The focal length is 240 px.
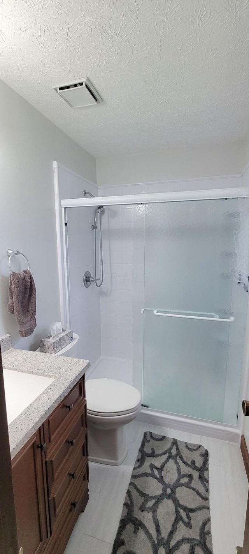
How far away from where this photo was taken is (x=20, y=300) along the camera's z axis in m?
1.34

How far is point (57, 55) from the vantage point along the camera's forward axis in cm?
112

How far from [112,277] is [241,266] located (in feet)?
4.68

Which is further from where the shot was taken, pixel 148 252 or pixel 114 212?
pixel 114 212

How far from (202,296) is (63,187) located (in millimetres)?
1428

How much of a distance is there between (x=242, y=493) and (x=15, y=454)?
4.78ft

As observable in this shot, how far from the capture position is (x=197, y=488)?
1.45 metres

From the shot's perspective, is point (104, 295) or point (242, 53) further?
point (104, 295)

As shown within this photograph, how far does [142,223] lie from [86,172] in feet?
2.75

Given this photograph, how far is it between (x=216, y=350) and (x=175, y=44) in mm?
1927

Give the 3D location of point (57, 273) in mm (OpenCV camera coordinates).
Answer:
(-536, -30, 1921)

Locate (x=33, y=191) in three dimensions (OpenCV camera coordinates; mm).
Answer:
(-603, -567, 1581)

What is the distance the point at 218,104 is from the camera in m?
1.51

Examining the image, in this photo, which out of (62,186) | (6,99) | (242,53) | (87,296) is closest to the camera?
(242,53)

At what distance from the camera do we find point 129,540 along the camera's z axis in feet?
3.90

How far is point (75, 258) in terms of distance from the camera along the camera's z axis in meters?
2.24

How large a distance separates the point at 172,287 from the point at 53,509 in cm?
149

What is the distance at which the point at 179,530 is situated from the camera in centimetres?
124

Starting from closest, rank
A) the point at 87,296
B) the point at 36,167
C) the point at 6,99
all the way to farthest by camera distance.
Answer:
1. the point at 6,99
2. the point at 36,167
3. the point at 87,296

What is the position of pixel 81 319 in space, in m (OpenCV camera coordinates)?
(-0.43, 0.42, 2.39)

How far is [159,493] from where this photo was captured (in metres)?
1.42

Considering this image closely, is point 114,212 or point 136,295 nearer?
point 136,295

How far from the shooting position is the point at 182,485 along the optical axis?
4.83ft
